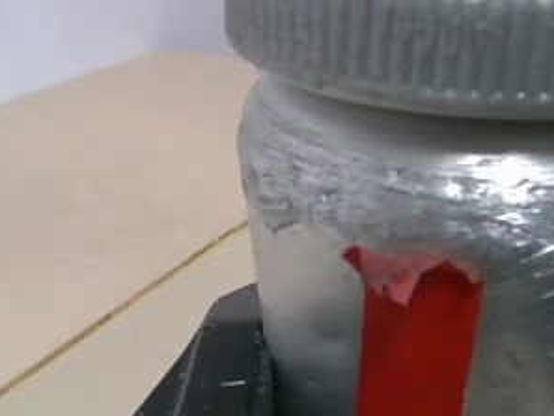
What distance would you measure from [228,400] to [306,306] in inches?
0.45

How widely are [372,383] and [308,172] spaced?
0.019m

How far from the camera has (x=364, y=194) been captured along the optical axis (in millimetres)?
59

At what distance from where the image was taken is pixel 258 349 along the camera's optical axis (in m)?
0.073

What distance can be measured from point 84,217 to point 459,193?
410 millimetres

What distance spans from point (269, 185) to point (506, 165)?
2.0cm

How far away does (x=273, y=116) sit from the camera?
0.211 feet

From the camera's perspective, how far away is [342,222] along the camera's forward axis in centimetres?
6.0

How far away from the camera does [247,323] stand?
0.077m

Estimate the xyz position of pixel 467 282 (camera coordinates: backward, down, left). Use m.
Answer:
(-0.057, 0.006, -0.015)

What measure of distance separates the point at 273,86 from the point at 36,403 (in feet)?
0.820

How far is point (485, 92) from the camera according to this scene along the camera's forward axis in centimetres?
5.4

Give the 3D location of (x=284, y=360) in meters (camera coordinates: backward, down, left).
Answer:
(-0.070, 0.015, -0.001)

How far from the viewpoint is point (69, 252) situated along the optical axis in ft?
1.319

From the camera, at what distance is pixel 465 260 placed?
0.186 feet

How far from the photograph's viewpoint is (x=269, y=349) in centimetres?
7.3

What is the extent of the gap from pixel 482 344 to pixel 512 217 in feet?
0.036

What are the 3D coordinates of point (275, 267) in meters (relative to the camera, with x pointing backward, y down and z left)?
(-0.067, 0.005, 0.000)
